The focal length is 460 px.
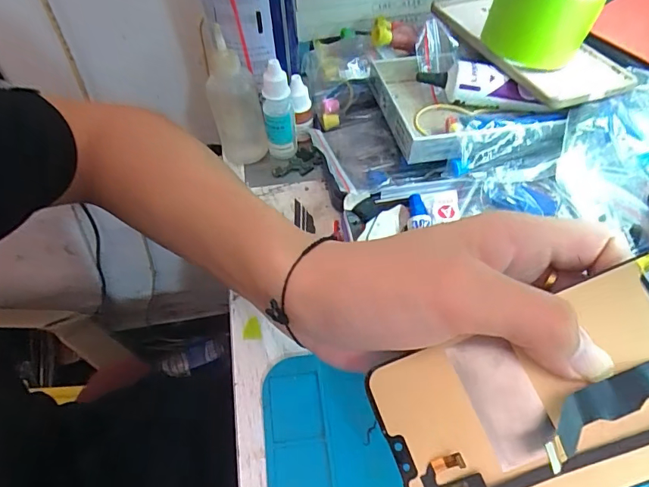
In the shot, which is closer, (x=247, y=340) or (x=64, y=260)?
(x=247, y=340)

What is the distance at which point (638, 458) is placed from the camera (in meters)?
0.16

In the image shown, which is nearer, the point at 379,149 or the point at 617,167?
the point at 617,167

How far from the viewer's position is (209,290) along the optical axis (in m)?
1.05

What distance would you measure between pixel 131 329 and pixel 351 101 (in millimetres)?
923

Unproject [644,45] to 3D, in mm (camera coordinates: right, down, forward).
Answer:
(272, -168, 395)

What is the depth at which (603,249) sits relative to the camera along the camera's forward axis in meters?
0.19

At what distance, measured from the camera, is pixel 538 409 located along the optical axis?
6.94 inches

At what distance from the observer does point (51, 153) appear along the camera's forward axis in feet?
1.05

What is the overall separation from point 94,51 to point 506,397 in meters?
0.58

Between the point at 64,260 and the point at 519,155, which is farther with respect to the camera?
the point at 64,260

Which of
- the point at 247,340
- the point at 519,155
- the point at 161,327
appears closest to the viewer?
the point at 247,340

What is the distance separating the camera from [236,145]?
0.35 metres

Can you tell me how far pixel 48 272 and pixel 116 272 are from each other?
0.12 m

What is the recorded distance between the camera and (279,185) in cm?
35.4

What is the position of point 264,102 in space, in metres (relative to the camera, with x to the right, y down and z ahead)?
(-0.043, -0.100, 0.329)

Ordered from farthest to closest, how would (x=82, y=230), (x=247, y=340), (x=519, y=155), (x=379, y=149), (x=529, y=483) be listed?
1. (x=82, y=230)
2. (x=379, y=149)
3. (x=519, y=155)
4. (x=247, y=340)
5. (x=529, y=483)

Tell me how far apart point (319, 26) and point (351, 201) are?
21.5 centimetres

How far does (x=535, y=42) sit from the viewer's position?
0.35 m

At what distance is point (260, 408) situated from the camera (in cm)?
25.0

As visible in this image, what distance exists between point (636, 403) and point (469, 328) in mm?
65

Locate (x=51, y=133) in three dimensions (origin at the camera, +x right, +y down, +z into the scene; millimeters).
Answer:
(-190, -76, 320)

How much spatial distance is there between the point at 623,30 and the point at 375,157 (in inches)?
9.55
